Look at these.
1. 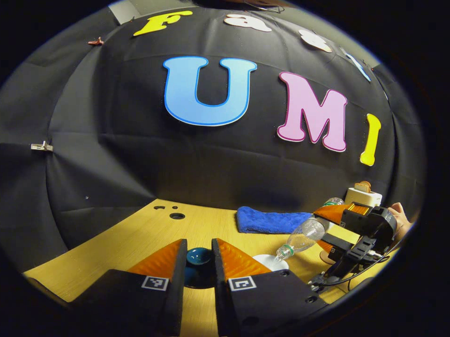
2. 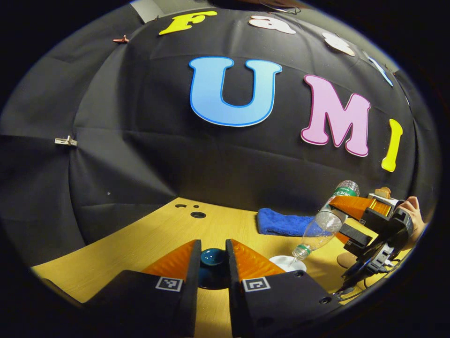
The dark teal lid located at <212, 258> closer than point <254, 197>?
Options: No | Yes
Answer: Yes
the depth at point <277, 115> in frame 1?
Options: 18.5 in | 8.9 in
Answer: 18.5 in
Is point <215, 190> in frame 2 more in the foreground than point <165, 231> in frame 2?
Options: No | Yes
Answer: No
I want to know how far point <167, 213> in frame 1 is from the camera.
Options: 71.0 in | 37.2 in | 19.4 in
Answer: 19.4 in
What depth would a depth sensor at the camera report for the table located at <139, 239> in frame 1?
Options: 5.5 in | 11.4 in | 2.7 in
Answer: 11.4 in
